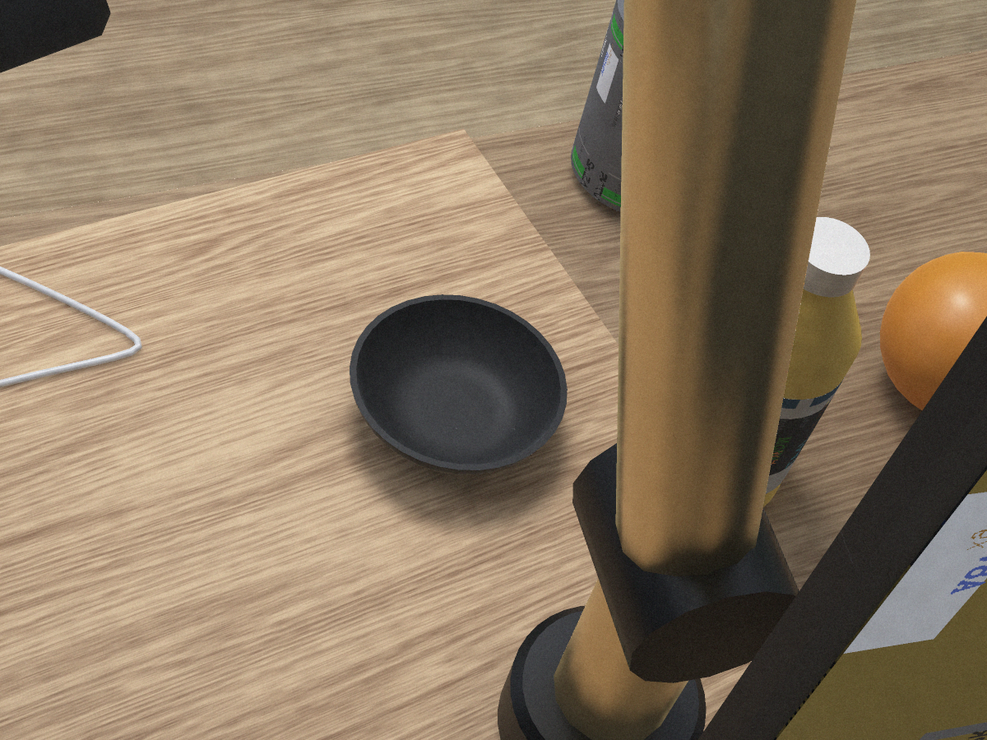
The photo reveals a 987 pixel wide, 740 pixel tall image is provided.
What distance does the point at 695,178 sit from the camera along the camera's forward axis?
300mm

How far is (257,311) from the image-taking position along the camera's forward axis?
684 mm

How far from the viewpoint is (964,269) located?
679 mm

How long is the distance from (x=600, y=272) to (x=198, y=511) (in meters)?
0.243

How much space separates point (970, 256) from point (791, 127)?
1.422 ft

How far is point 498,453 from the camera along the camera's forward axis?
0.650 m

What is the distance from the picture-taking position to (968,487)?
0.219 metres

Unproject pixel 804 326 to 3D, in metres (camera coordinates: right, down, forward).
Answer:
(0.121, -0.017, 0.571)

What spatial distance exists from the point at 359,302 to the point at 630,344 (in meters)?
0.348

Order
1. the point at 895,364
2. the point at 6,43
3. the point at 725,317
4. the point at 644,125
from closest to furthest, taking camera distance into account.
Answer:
the point at 6,43, the point at 644,125, the point at 725,317, the point at 895,364

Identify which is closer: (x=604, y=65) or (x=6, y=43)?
(x=6, y=43)

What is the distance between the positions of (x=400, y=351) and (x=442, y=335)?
0.073ft

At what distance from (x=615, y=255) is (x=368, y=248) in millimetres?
127

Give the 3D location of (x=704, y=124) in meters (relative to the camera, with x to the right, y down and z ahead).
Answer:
(0.041, -0.048, 0.286)

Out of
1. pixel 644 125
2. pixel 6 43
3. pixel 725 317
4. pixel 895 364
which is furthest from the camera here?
pixel 895 364

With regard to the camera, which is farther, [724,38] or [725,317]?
[725,317]

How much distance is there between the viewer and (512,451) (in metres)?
0.647

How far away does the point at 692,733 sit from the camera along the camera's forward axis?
21.72 inches

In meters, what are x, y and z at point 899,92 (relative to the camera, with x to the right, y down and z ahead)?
(0.242, -0.165, 0.873)

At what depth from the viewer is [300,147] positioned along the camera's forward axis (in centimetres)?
170.1

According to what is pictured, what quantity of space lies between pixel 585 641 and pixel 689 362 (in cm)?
18.8

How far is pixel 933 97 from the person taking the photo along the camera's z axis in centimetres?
87.6

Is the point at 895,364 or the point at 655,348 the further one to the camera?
the point at 895,364
